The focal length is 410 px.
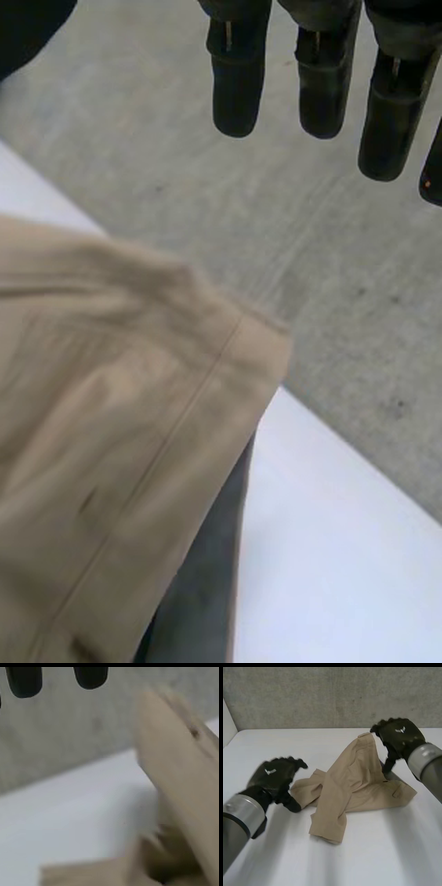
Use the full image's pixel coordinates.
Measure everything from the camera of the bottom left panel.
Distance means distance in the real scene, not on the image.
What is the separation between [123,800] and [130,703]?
273 mm

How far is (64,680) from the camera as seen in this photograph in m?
0.78

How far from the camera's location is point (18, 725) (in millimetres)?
754

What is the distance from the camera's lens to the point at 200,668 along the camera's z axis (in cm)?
93.2

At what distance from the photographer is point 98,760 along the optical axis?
84.0 cm

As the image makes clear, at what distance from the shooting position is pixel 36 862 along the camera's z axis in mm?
553

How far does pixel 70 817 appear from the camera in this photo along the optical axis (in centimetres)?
63.8

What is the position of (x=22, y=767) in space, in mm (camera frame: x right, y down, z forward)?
(-166, -16, 768)

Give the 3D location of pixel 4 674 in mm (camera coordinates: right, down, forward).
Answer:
(-184, -178, 720)

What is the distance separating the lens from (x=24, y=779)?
0.77m

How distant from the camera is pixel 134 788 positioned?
0.70 m

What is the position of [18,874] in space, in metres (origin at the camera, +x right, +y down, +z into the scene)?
(-0.124, 0.135, 0.542)

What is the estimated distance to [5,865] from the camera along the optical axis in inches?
22.08
